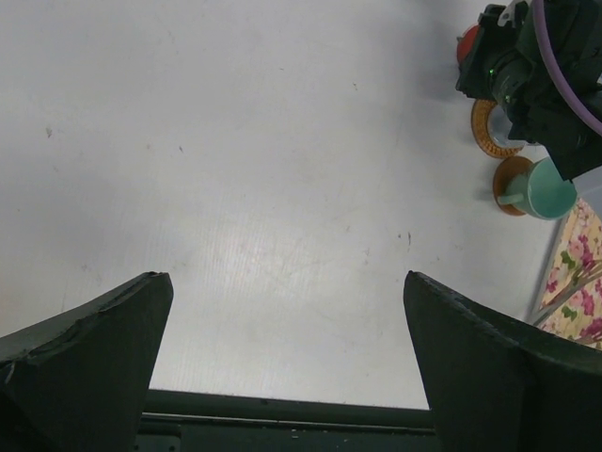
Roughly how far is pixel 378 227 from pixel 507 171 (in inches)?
8.84

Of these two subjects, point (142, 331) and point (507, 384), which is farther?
point (142, 331)

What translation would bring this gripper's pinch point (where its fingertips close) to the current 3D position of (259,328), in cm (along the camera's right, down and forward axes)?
(-4.5, 10.4, 34.7)

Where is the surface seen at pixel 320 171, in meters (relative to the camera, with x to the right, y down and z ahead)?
(0.024, -0.068, 0.518)

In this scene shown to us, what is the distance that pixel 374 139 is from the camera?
1.781 feet

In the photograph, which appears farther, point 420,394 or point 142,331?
point 420,394

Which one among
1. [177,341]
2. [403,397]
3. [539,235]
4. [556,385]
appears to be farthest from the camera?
[539,235]

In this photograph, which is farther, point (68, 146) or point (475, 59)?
point (475, 59)

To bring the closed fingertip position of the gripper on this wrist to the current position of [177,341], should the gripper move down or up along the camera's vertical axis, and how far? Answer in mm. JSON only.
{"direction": "down", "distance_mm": 113}

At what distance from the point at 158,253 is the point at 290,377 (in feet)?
0.733

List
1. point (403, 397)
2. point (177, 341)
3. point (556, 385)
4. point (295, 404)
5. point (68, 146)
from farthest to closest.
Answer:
point (403, 397)
point (295, 404)
point (177, 341)
point (68, 146)
point (556, 385)

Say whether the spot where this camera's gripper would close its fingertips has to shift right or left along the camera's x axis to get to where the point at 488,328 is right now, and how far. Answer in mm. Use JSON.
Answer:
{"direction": "right", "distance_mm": 48}

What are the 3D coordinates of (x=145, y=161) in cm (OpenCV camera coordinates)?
(-17.2, -7.1, 44.6)

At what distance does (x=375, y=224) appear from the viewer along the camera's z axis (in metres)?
0.547

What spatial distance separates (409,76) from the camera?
21.95 inches

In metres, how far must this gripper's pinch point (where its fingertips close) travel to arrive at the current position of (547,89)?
0.357

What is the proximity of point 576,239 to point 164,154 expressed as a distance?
2.119 ft

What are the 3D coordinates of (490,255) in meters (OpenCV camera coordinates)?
(0.283, 0.044, 0.616)

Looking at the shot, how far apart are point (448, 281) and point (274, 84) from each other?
362 mm

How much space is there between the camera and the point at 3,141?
39.9cm

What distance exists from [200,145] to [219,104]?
0.173 feet

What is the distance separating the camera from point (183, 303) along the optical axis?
46.5 centimetres

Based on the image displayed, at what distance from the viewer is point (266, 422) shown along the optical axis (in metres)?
0.508

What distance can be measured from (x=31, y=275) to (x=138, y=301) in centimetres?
37.4

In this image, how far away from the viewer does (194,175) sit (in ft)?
1.524

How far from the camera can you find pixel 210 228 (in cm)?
47.3

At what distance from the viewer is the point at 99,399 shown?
0.307 feet
